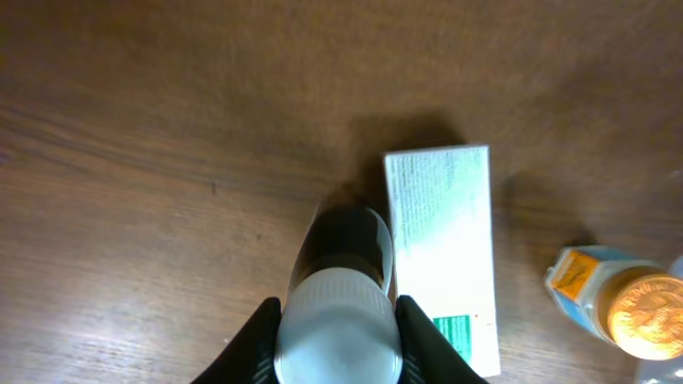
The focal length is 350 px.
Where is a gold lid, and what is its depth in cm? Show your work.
Location: (646, 310)
Opposite edges: (645, 276), (645, 358)
Size in the image = 358 - 276 = 82 px
Physical size ≈ 3.7 cm
Depth = focal length · physical size / size in the image = 350 · 3.7 / 82 = 15.8 cm
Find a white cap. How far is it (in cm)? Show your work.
Location: (337, 332)
Opposite edges: (280, 325), (396, 325)
Size in the image = 396 - 280 = 116 px
Physical size ≈ 2.7 cm
Depth = focal length · physical size / size in the image = 350 · 2.7 / 116 = 8.1 cm
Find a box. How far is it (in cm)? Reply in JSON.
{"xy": [438, 177], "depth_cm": 17.1}
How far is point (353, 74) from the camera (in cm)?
19.5
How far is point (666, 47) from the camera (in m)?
0.187
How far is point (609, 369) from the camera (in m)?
0.203
